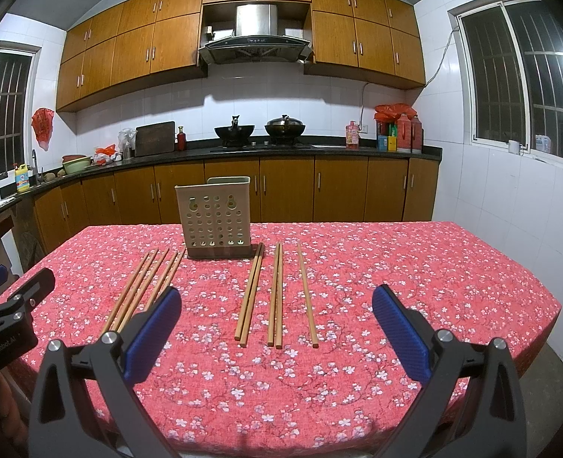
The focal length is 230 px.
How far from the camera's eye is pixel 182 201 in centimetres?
38.2

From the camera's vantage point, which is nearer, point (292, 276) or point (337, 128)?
point (292, 276)

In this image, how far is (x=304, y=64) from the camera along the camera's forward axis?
5.656ft

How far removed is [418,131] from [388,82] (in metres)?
0.57

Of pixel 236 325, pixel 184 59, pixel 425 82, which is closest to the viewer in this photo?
pixel 236 325

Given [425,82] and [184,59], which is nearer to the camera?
[184,59]

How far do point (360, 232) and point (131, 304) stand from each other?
51.9 cm

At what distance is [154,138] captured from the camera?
179.3cm

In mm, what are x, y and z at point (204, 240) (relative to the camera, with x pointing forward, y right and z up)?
(417, -146, -21)

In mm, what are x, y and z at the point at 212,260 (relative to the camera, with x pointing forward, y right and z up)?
(425, -133, -60)

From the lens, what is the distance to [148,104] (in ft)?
5.63

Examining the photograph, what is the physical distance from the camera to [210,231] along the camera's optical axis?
1.352ft

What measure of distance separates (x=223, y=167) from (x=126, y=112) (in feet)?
4.58

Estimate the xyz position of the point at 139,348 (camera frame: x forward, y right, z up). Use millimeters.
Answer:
(62, -50, -43)

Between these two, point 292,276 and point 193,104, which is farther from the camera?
point 193,104

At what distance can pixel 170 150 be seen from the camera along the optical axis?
1.86 meters

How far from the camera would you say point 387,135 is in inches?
77.11

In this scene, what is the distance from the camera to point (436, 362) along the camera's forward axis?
5.4 cm

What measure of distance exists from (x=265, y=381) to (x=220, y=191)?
30.1 centimetres

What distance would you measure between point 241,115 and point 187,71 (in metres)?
0.65

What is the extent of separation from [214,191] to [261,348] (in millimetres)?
264

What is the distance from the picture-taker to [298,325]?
0.900 ft

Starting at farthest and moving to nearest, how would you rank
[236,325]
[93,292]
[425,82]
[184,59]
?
1. [425,82]
2. [184,59]
3. [93,292]
4. [236,325]
